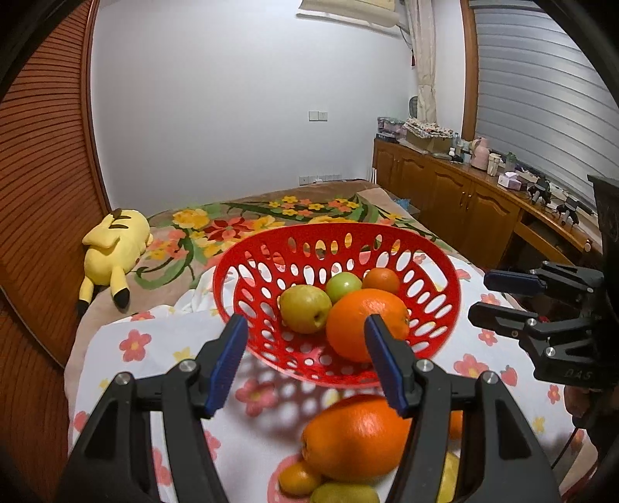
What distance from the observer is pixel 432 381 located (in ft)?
0.216

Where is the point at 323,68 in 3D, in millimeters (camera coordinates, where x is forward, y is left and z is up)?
(1555, -140, 1615)

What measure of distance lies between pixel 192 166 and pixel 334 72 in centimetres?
147.2

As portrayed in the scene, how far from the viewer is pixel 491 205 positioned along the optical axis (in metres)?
1.086

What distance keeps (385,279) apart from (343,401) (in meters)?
0.154

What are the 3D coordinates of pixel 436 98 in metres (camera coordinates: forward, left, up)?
(1.589, -1.194, 1.473)

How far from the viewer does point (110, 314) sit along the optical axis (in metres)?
0.537

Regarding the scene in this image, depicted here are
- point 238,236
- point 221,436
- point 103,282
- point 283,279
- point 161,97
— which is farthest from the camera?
point 161,97

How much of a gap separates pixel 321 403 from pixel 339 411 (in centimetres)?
7.7

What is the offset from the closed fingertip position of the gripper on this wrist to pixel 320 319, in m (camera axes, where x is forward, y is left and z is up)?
(0.128, -0.015, -0.034)

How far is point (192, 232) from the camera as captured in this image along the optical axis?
104.2cm

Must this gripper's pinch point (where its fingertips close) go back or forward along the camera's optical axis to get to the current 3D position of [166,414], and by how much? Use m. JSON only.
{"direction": "back", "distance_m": 0.086}

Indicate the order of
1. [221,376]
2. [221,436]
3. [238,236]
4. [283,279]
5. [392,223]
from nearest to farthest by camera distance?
[221,376] < [221,436] < [283,279] < [238,236] < [392,223]

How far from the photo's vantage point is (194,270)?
0.827m

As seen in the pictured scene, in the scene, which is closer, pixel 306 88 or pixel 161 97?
pixel 161 97

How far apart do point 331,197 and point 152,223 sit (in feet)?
3.308

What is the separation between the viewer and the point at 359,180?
1521 mm

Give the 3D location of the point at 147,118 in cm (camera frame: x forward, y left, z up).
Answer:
(132.8, 127.6, 110.9)

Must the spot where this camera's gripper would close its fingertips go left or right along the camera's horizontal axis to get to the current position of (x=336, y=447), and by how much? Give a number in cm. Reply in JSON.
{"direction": "right", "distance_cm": 2.0}

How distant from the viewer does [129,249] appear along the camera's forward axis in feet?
2.373

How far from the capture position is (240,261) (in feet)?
0.865

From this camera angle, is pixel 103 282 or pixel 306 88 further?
pixel 306 88

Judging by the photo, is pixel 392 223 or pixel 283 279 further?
pixel 392 223

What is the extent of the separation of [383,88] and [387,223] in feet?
5.432

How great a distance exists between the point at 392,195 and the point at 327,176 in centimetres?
65.0

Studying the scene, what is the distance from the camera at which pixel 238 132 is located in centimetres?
169.9

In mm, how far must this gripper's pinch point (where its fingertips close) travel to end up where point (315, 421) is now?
92
